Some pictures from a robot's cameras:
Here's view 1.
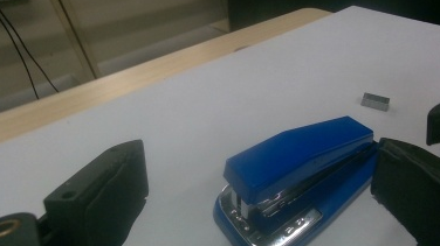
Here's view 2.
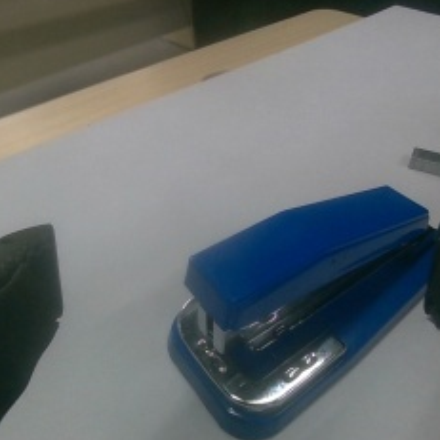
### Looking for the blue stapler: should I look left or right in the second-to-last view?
right

